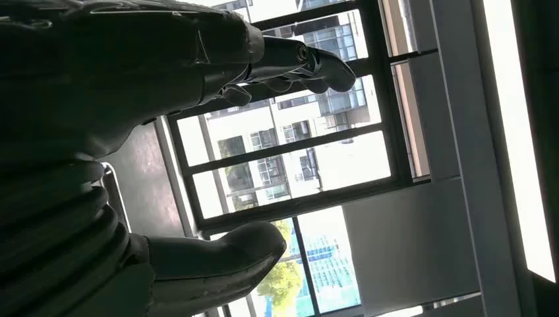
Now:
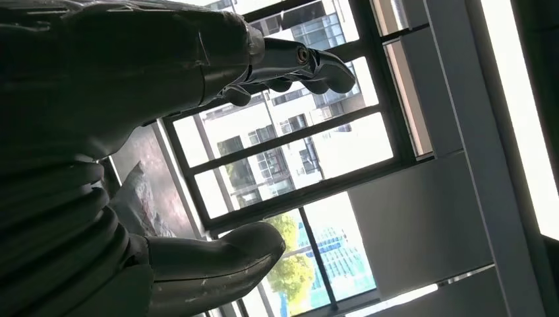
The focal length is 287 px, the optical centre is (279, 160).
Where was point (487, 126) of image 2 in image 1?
[486, 155]
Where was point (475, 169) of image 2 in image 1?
[470, 196]
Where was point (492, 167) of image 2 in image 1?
[486, 196]
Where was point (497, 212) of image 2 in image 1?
[487, 241]
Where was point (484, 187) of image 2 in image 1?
[477, 215]
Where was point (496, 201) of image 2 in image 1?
[487, 230]
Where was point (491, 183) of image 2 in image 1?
[484, 212]
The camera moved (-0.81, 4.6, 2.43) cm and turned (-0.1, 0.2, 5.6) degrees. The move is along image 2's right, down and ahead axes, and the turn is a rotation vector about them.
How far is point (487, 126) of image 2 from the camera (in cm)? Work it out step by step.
In image 1: (486, 155)
Lens distortion: small
Without the rotation = (486, 155) rotated by (0.1, -0.2, -5.6) degrees = (483, 134)
Shift in y = 134 − 126 = 8 px, too small to triangulate
Estimated depth ≈ 162.8 cm
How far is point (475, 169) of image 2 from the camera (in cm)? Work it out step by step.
In image 1: (470, 196)
Lens distortion: small
Without the rotation = (470, 196) rotated by (0.1, -0.2, -5.6) degrees = (471, 177)
Shift in y = 177 − 169 = 8 px, too small to triangulate
Estimated depth ≈ 163.8 cm
